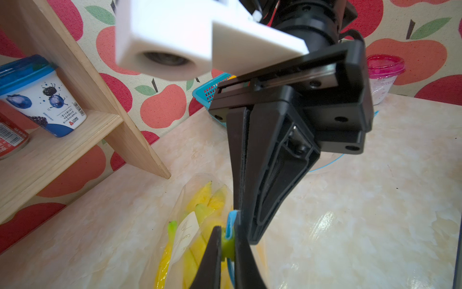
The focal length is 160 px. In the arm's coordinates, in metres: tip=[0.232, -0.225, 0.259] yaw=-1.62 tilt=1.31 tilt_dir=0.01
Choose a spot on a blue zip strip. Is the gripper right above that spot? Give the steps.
Blue zip strip: pixel (231, 222)
Going straight down, the gripper lands at: (228, 232)
Offset right in the image ≈ 0.004 m
Offset up in the image ≈ 0.001 m
Image right, in the arm's axes = (cos(yaw), sin(yaw)) = (cos(-1.62), sin(-1.62)) = (-0.049, -0.999)
Image up, in the arm's axes = (-sin(yaw), cos(yaw)) = (0.999, -0.049)
Move = offset right × image right + offset up × image up = 0.004 × (-0.049, -0.999) + 0.001 × (0.999, -0.049) = (0.001, -0.004) m
Target = tip + move = (0.232, -0.225) + (0.001, -0.004) = (0.233, -0.229) m
Distance to move = √(0.001² + (-0.004)²) = 0.004 m
Lined up (within 0.02 m)? 0.004 < 0.02, so yes
